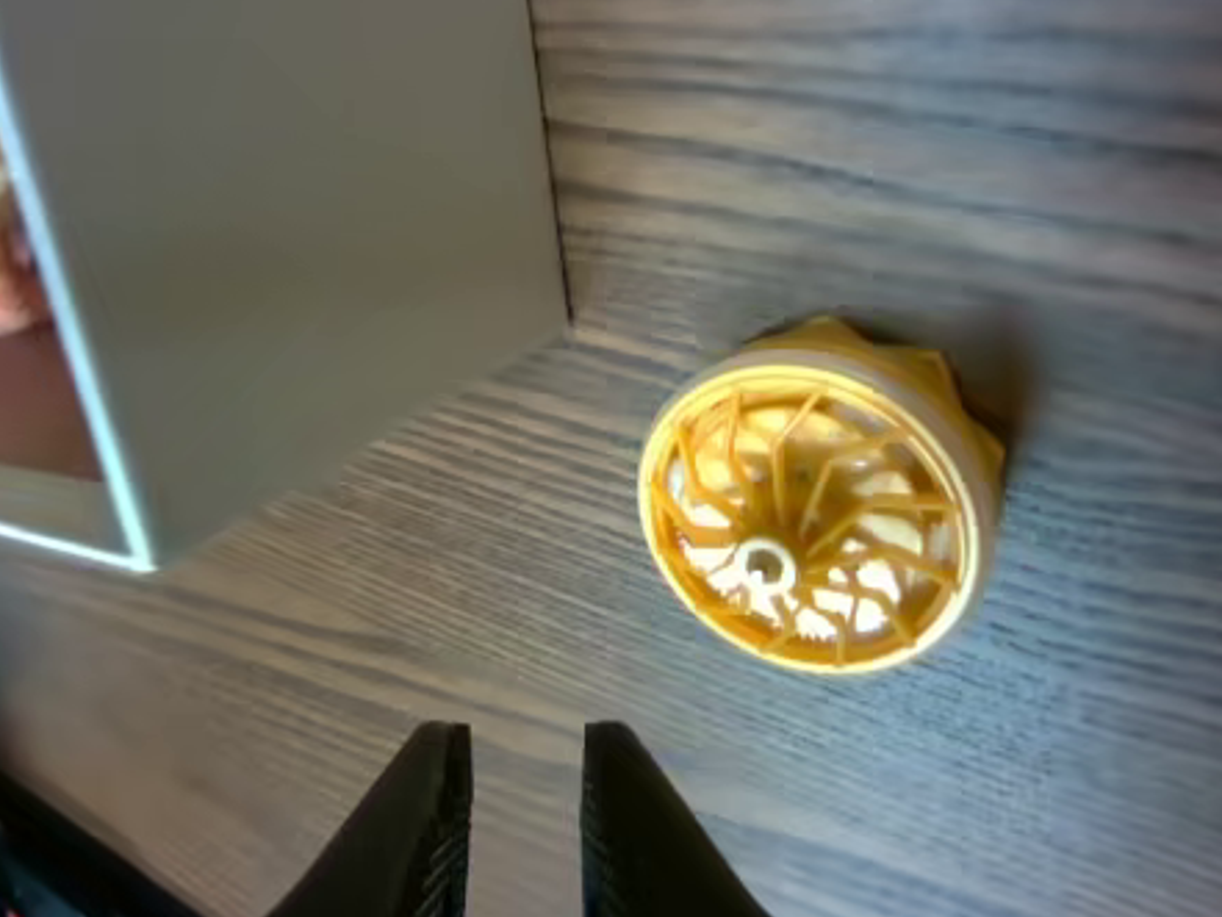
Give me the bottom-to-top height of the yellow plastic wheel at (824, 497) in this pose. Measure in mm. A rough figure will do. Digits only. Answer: 35
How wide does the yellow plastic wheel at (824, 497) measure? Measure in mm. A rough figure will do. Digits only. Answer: 51
